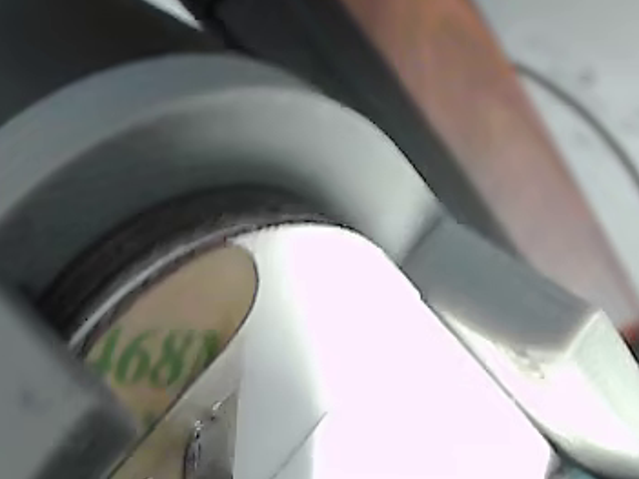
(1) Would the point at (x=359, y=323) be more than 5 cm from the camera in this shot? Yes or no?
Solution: Yes.
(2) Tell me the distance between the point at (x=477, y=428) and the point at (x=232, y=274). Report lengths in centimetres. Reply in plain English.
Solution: A string stretched from the point at (x=477, y=428) to the point at (x=232, y=274) would measure 5.0 cm.
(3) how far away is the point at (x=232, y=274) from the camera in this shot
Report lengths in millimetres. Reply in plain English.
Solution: The camera sees the point at (x=232, y=274) at a depth of 105 mm.
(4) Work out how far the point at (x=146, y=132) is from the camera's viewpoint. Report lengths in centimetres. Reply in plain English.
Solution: The range from the camera to the point at (x=146, y=132) is 10.2 cm.
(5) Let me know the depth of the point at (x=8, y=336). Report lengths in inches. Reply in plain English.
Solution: From the lens, the point at (x=8, y=336) is about 3.4 in away.
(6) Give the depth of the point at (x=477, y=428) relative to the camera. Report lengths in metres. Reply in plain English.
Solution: The distance from the camera to the point at (x=477, y=428) is 0.143 m.
